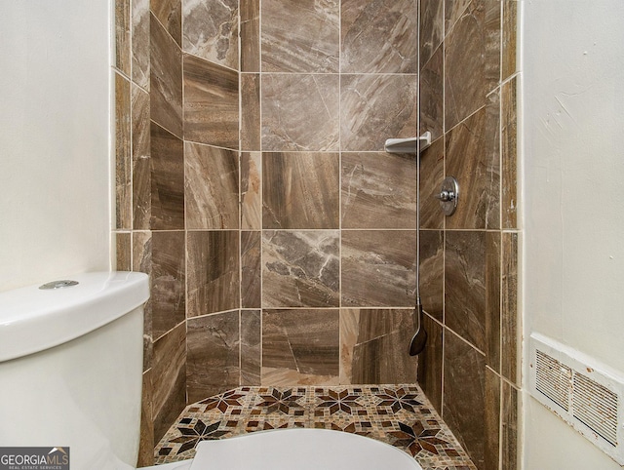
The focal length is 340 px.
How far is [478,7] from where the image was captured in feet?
3.04

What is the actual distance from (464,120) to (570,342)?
2.38ft

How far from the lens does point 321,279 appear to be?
1.45m

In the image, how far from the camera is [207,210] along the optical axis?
133 centimetres

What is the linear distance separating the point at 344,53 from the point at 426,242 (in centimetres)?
87

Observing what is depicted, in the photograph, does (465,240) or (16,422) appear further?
(465,240)

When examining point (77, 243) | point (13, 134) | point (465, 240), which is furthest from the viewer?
point (465, 240)

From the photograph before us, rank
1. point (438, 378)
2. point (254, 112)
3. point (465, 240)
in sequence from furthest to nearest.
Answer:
point (254, 112), point (438, 378), point (465, 240)

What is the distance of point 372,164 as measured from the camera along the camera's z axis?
1442 mm

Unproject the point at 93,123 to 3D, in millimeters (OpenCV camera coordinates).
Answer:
(-506, -258, 778)

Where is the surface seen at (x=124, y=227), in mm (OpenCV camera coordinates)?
(-486, -19, 872)

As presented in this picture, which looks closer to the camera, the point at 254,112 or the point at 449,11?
the point at 449,11

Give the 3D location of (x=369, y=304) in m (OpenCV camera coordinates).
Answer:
(0.25, 0.30, 1.45)

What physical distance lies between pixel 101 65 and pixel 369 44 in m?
1.06

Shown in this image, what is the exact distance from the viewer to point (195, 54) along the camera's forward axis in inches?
51.2

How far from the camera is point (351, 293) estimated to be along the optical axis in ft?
4.76

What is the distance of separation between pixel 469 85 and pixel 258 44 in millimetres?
905

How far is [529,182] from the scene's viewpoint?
0.62 m

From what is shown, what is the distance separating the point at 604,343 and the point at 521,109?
0.43 m

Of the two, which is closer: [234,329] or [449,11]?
[449,11]

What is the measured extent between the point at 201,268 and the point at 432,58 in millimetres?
1203

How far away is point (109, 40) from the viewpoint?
829 mm

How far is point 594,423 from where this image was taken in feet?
1.50
